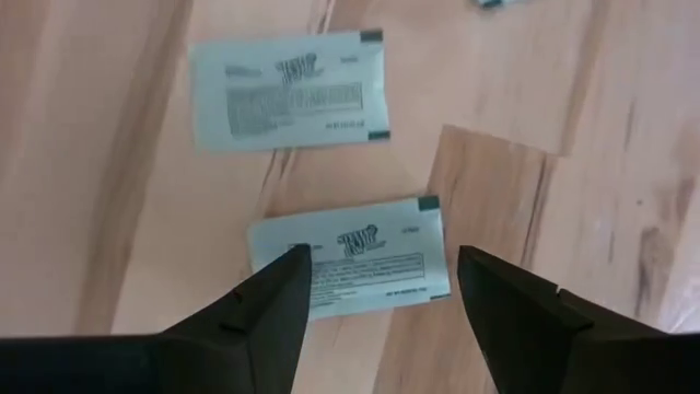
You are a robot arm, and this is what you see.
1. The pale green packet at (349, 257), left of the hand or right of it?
Left.
